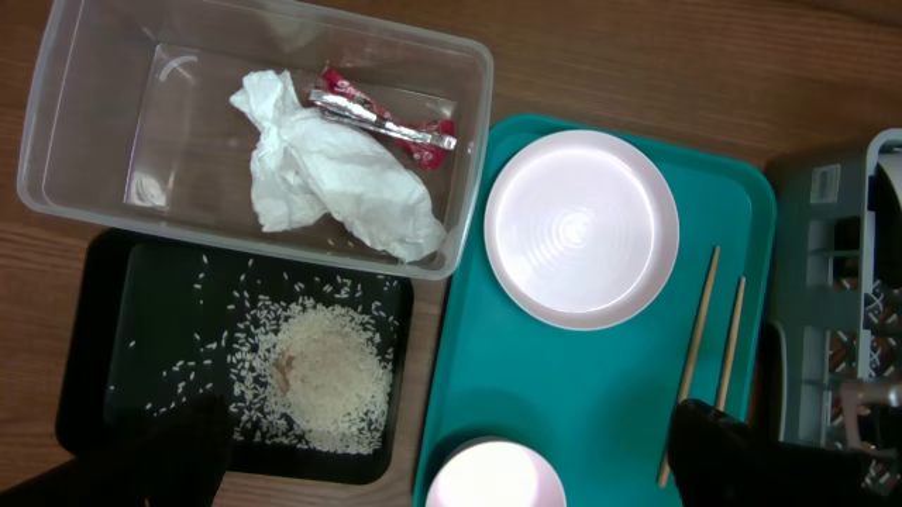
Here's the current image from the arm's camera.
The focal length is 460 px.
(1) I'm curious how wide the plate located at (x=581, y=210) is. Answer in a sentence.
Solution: That'd be about 18.7 centimetres.
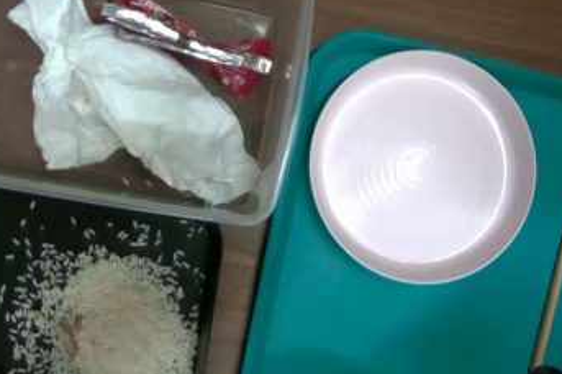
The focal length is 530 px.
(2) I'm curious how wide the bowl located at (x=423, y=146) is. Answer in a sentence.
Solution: That'd be about 18.6 centimetres.
